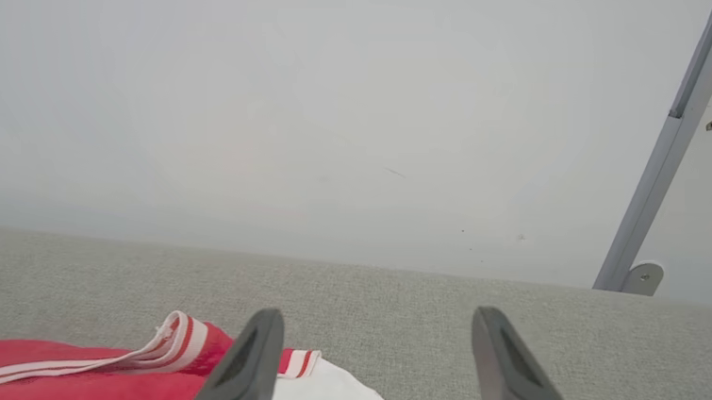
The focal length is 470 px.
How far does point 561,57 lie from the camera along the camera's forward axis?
42.9 cm

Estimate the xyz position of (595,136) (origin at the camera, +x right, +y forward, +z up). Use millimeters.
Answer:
(235, 458, 62)

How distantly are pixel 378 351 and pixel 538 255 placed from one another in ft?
0.999

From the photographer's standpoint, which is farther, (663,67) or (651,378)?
(663,67)

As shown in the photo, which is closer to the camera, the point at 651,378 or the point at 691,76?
the point at 651,378

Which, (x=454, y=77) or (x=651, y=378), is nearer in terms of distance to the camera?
(x=651, y=378)

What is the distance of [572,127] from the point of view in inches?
18.00

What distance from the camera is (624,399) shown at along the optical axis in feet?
0.876

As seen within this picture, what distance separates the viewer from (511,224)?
20.11 inches

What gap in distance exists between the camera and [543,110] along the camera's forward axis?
453 millimetres

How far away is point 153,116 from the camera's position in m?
0.485

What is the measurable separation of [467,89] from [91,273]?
362mm

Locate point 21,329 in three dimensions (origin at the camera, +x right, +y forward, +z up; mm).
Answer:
(-225, 306, -87)

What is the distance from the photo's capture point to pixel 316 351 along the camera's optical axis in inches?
11.10

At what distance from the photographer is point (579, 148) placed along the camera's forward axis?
46.5 cm

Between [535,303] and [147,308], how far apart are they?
28.1 centimetres

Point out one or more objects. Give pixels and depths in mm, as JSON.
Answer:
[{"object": "thin grey metal strut", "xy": [670, 139], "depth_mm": 496}, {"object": "pale wall", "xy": [237, 42], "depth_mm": 442}]

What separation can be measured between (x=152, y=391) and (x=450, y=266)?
38.2 cm
